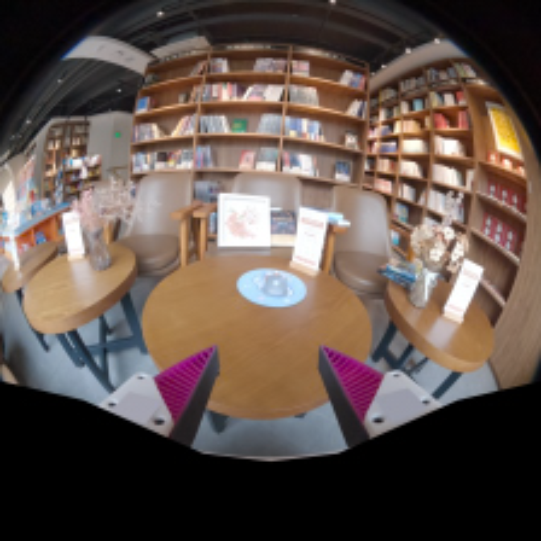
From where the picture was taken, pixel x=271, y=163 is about 1897 mm away.
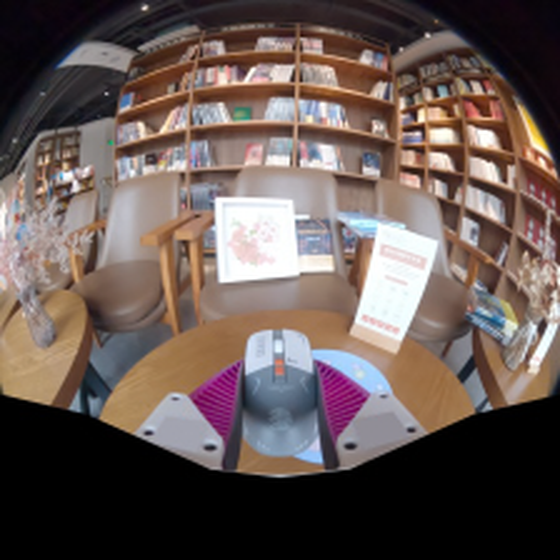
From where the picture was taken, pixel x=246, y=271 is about 734 mm away.
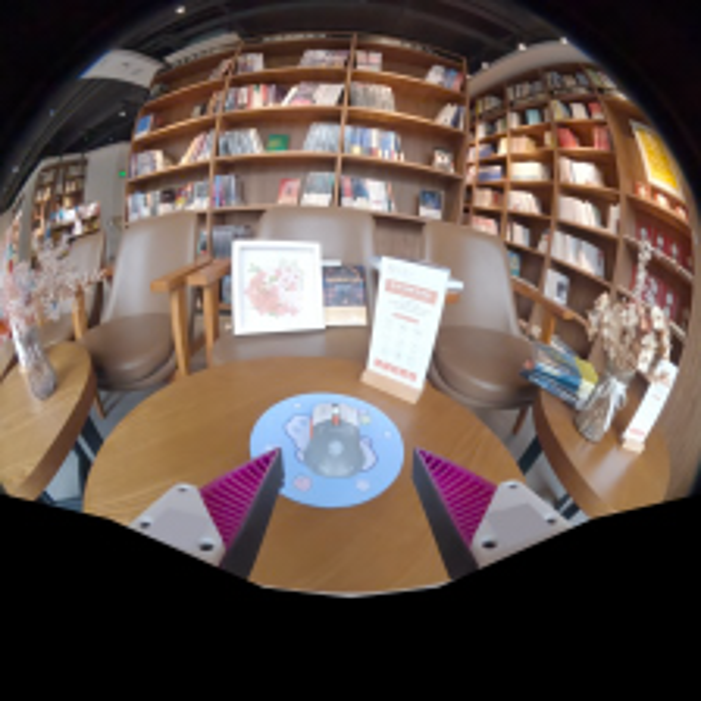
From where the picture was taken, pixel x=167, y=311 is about 902 mm away.
